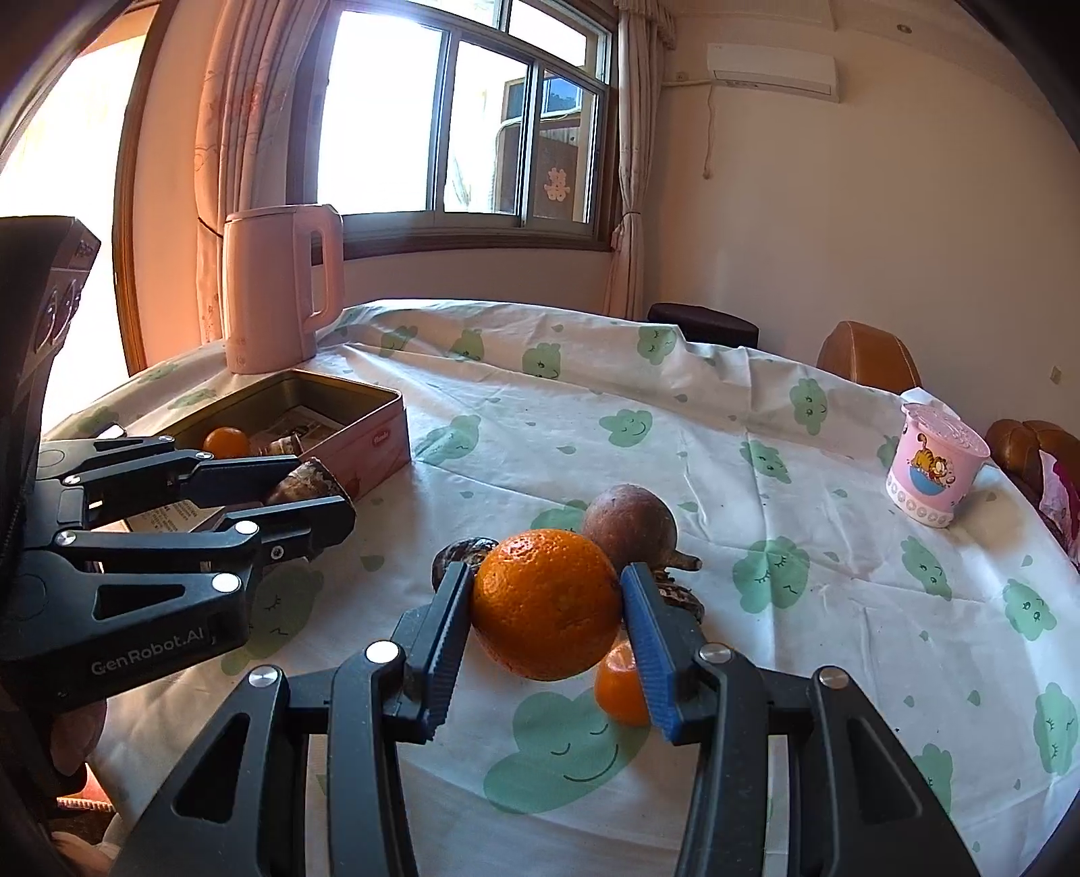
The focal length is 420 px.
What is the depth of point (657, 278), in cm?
235.0
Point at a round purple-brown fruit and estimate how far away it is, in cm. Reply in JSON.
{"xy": [632, 520], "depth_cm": 17.4}
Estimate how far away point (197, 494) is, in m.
0.12
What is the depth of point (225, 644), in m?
0.07
